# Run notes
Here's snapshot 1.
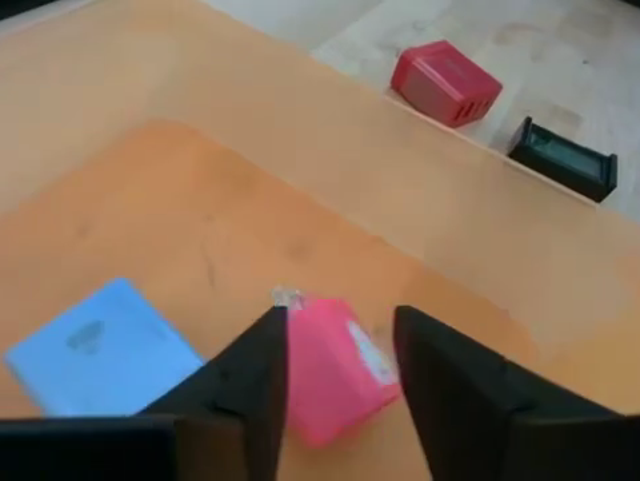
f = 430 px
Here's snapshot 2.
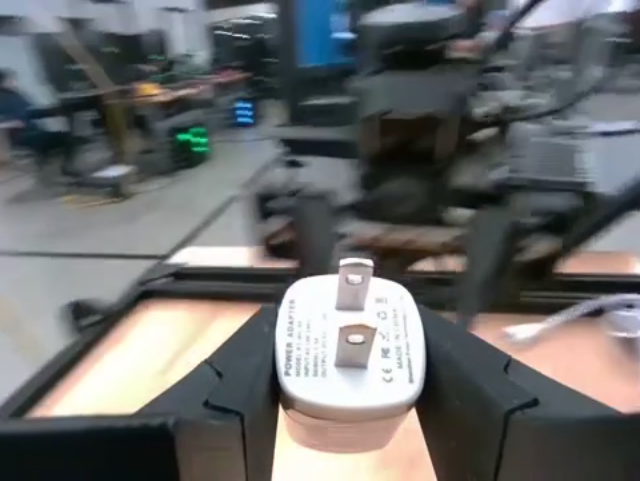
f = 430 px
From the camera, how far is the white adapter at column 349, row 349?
Estimated at 83mm.

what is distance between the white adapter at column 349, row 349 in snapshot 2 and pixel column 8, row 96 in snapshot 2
Looks like 5731mm.

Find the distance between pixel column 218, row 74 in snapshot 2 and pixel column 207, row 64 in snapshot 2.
approx 169mm

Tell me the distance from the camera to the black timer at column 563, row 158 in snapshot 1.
Maybe 272mm.

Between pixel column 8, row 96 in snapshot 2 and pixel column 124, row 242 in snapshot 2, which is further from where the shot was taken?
Pixel column 8, row 96 in snapshot 2 is deeper.

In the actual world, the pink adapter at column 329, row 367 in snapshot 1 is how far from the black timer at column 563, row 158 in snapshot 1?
Roughly 219mm.

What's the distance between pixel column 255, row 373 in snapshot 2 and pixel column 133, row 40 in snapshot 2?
That's roughly 5536mm.

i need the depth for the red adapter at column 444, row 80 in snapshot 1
276mm from the camera.

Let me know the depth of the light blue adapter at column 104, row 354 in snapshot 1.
The depth is 133mm.

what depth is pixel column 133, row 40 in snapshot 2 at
It's about 4696mm away.

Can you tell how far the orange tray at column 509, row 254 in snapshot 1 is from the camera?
Around 197mm.

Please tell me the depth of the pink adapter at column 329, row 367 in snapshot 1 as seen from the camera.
It's 139mm away.

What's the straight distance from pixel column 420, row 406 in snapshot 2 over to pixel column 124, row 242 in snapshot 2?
Roughly 3422mm in a straight line.

